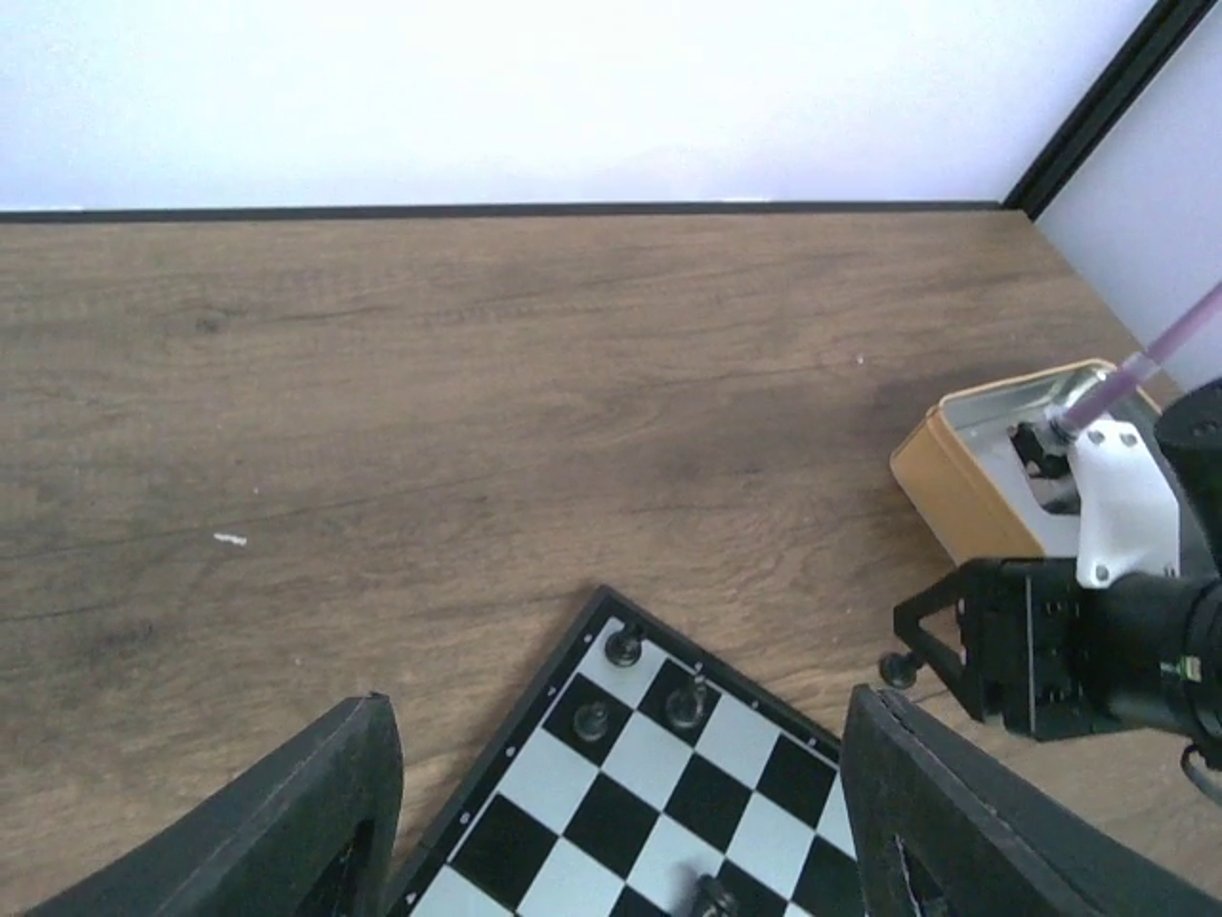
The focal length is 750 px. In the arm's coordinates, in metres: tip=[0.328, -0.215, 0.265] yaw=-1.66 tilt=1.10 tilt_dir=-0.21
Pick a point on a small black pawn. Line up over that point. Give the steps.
Small black pawn: pixel (621, 648)
Going straight down, the gripper lands: below the image
Gap right in the image ≈ 0.057 m
Gap up in the image ≈ 0.117 m
Image right, in the arm's axes = (cos(yaw), sin(yaw)) = (cos(-1.66), sin(-1.66)) = (-0.089, -0.996)
Image up, in the arm's axes = (-sin(yaw), cos(yaw)) = (0.996, -0.089)
Move = gap right × image right + gap up × image up = 0.057 × (-0.089, -0.996) + 0.117 × (0.996, -0.089) = (0.111, -0.067) m
New position = tip + move = (0.328, -0.215) + (0.111, -0.067) = (0.439, -0.282) m
Distance to move = √(0.111² + (-0.067)²) = 0.130 m
Already lined up (within 0.02 m)? 0.130 ≥ 0.02, so no
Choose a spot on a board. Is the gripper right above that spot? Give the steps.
Board: pixel (562, 826)
Going straight down, the gripper lands: below the image
Gap right in the image ≈ 0.034 m
Gap up in the image ≈ 0.039 m
Image right, in the arm's axes = (cos(yaw), sin(yaw)) = (cos(-1.66), sin(-1.66)) = (-0.089, -0.996)
Image up, in the arm's axes = (-sin(yaw), cos(yaw)) = (0.996, -0.089)
Move = gap right × image right + gap up × image up = 0.034 × (-0.089, -0.996) + 0.039 × (0.996, -0.089) = (0.036, -0.037) m
New position = tip + move = (0.328, -0.215) + (0.036, -0.037) = (0.364, -0.252) m
Distance to move = √(0.036² + (-0.037)²) = 0.052 m
Lined up (within 0.02 m)? 0.052 ≥ 0.02, so no
